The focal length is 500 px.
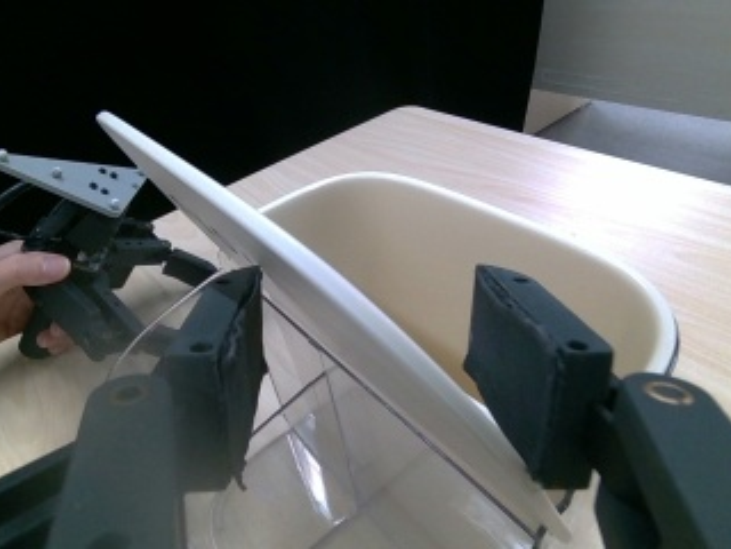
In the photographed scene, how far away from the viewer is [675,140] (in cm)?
166.4

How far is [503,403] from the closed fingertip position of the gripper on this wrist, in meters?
0.037

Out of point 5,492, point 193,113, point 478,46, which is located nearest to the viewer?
point 5,492

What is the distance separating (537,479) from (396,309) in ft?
0.616

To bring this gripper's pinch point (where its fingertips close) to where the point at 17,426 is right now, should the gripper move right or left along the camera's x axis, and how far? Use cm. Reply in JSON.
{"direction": "left", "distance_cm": 23.8}

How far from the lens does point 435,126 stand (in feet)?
2.043

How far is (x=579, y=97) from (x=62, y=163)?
1896 millimetres

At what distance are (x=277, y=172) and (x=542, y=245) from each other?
17.51 inches

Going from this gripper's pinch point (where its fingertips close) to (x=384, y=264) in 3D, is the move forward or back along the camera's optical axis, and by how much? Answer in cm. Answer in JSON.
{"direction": "forward", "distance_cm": 14.1}

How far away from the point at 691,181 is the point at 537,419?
46.5 centimetres

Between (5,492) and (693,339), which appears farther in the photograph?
(693,339)

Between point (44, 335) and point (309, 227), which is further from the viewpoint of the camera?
point (44, 335)

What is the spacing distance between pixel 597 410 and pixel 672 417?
0.011m

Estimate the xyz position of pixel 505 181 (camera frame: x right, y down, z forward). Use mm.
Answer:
(135, -90, 495)

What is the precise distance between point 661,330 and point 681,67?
1756 mm

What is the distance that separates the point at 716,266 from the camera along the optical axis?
0.363m

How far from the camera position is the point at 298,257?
0.091 m

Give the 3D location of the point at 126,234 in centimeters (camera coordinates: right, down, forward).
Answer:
(-18.3, -3.1, 36.6)

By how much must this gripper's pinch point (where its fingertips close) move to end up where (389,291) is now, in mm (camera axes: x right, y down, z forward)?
(12, 3, 150)

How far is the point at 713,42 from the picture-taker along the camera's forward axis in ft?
4.773

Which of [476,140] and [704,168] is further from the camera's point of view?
[704,168]

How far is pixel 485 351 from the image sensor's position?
98mm

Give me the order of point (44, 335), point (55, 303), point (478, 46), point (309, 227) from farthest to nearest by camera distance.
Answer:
1. point (478, 46)
2. point (44, 335)
3. point (55, 303)
4. point (309, 227)

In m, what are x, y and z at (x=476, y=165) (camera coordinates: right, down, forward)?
(0.114, -0.113, 0.529)

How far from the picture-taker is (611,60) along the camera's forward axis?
167.8cm

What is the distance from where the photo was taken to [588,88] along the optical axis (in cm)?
178.3

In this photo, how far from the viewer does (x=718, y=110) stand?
152.8cm
